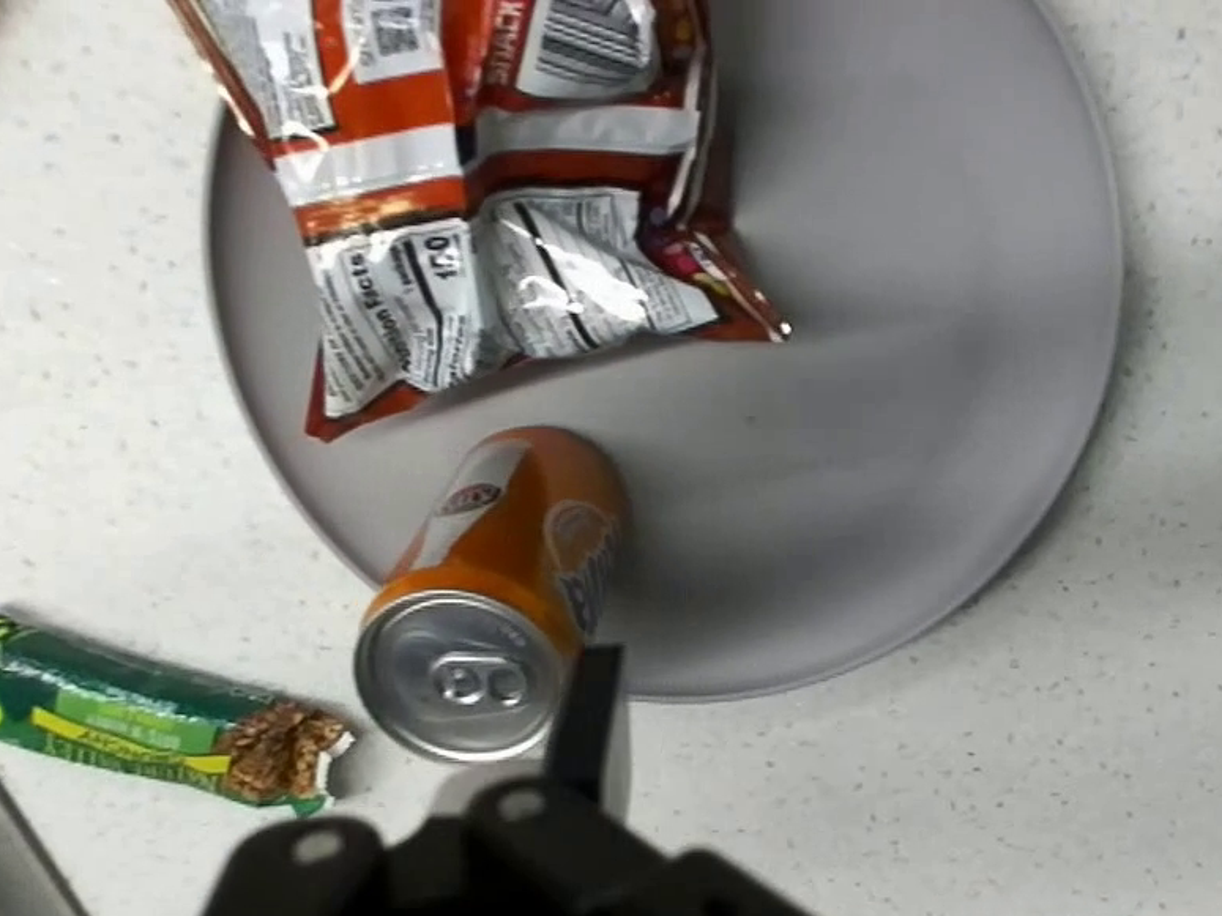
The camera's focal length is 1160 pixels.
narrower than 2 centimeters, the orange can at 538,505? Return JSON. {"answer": false}
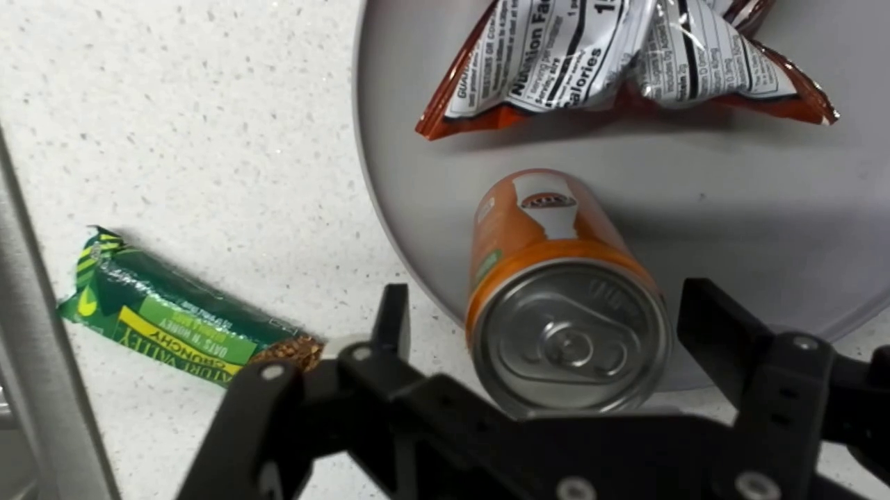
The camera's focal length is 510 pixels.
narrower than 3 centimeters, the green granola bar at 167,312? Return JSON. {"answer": false}
